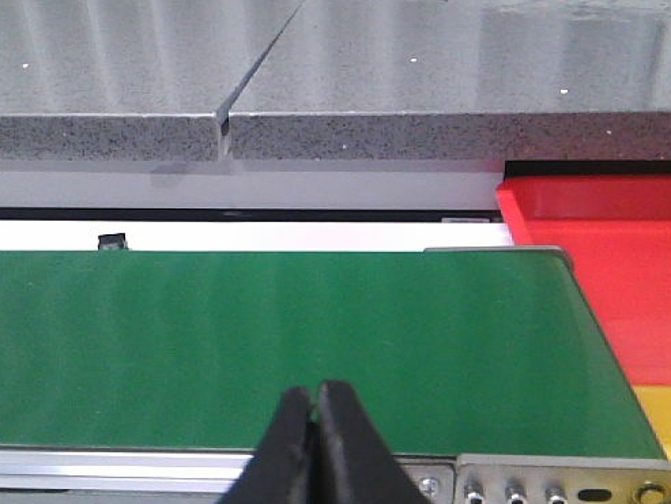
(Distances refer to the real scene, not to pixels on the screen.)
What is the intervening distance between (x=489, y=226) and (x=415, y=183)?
69 millimetres

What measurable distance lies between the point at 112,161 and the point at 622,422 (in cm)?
42.4

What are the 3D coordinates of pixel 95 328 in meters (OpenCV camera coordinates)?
(-0.113, 0.036, 0.313)

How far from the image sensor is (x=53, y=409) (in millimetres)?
267

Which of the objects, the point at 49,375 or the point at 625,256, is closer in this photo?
the point at 49,375

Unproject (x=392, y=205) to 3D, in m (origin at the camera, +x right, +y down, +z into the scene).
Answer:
(0.048, -0.039, 0.561)

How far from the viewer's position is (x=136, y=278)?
35.3 centimetres

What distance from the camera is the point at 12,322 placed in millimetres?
320

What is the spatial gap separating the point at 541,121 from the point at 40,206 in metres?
0.419

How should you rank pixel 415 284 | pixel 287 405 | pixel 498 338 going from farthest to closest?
1. pixel 415 284
2. pixel 498 338
3. pixel 287 405

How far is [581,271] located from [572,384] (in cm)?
22.4

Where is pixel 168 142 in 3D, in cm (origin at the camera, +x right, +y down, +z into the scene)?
(-13.1, -8.6, 52.2)

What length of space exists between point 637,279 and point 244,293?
0.285 meters

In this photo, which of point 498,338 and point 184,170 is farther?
point 184,170

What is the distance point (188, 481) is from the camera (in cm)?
25.0

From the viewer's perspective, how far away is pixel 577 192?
533 millimetres

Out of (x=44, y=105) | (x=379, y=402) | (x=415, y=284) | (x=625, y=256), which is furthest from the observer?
(x=44, y=105)

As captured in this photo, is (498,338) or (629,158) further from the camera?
(629,158)

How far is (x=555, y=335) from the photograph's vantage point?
0.303 metres

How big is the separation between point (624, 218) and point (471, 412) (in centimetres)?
34.1

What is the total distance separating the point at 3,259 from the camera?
37.2 centimetres

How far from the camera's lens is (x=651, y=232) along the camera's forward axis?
52.7cm

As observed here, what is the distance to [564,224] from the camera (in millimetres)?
543
